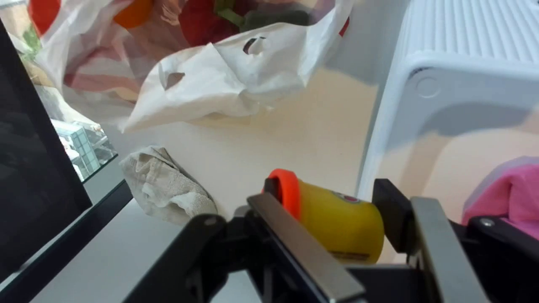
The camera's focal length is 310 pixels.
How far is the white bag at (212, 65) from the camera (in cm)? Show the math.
True size ≈ 24.4 cm
Opposite edges: (40, 65), (318, 65)
Size in the image = 318 − 40 = 278 px
Distance from the camera = focal length × true size / size in the image = 310 × 24.4 / 278 = 27.2 cm
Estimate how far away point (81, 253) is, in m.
1.309
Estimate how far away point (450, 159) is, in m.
0.224
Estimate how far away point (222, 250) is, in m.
0.109
